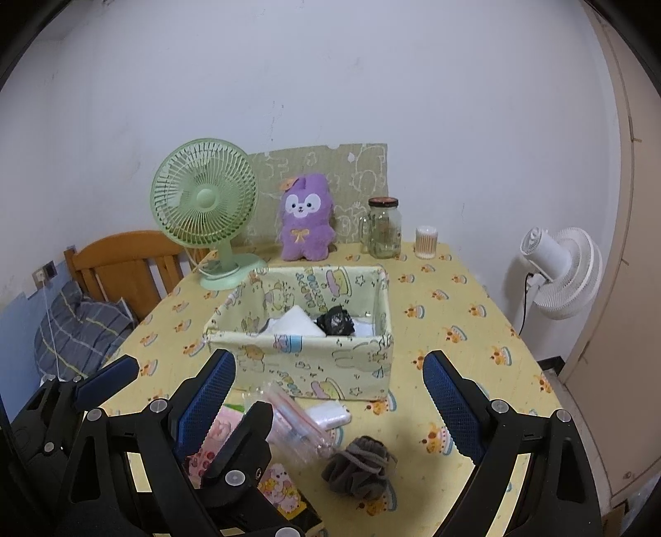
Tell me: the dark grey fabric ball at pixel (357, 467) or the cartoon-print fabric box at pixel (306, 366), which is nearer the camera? dark grey fabric ball
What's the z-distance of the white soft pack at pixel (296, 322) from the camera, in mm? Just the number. 321
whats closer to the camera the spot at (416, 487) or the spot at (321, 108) spot at (416, 487)
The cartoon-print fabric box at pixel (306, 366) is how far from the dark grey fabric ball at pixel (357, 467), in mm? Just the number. 112
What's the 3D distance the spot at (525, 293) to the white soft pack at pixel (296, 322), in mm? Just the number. 669
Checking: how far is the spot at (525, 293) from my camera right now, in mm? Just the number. 581
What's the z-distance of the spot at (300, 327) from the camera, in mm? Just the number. 315
